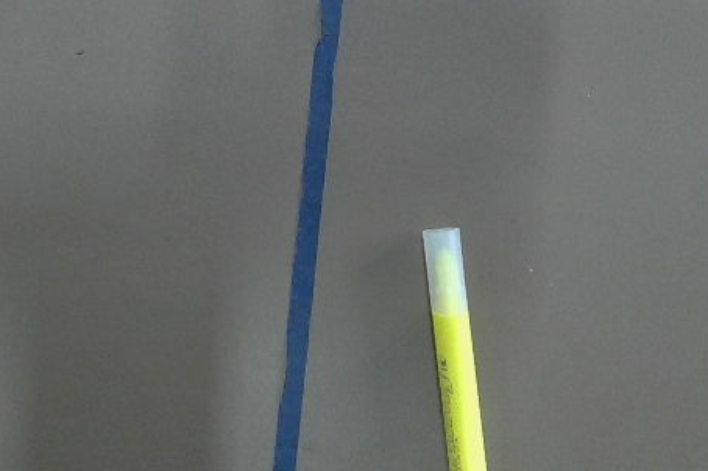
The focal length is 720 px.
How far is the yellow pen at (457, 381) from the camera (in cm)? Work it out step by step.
Real size ≈ 1.7 cm
Endpoints: (439, 383), (478, 379)
Apparent size = sqrt((478 - 439)^2 + (383 - 379)^2) = 39 px
Distance = focal length * real size / apparent size = 720 * 1.7 / 39 = 31.4 cm
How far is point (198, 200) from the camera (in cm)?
32.3
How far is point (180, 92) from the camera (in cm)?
32.4
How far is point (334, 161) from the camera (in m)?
0.32
